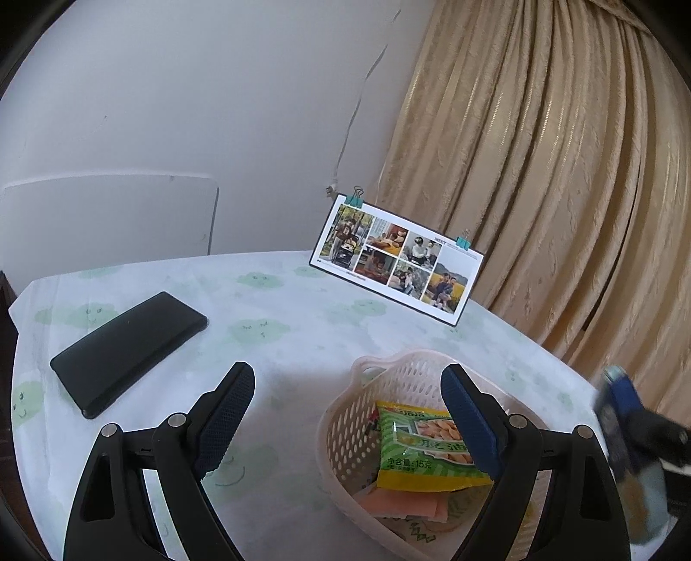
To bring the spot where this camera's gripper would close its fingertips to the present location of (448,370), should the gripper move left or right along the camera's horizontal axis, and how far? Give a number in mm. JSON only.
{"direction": "right", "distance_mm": 45}

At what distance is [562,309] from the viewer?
0.669m

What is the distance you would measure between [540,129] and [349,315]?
37.56 inches

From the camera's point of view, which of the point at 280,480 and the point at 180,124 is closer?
the point at 280,480

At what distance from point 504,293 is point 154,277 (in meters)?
0.958

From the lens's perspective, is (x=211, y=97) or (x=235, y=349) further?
(x=211, y=97)

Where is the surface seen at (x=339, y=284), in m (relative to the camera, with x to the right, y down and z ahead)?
(-0.011, -0.014, 0.449)

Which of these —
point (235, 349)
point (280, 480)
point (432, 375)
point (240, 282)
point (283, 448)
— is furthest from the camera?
point (240, 282)

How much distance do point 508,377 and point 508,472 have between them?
0.379 meters

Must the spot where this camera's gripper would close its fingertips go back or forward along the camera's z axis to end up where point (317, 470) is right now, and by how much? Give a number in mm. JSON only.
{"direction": "forward", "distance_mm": 25}

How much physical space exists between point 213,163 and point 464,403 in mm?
849

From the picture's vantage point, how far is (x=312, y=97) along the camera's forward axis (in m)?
0.744

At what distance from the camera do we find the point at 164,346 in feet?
0.623

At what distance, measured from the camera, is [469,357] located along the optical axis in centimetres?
37.0

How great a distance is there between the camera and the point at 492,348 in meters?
0.427

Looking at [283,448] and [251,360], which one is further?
[251,360]

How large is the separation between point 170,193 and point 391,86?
0.981m

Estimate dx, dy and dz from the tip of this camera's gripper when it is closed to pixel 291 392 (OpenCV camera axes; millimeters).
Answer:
(-46, 51, 83)

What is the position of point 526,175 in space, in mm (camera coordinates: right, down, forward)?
(625, -407, 700)

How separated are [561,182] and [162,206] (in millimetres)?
1243

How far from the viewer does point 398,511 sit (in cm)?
9.4

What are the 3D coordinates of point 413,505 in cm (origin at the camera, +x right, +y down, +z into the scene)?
(3.3, 10.5, 9.7)

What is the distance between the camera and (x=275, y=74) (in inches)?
24.00

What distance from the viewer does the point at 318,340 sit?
0.958 feet

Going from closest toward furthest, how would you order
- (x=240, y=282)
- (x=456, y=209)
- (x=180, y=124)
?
(x=240, y=282) → (x=180, y=124) → (x=456, y=209)

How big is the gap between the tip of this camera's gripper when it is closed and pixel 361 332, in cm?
20.9

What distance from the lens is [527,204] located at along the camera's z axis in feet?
2.319
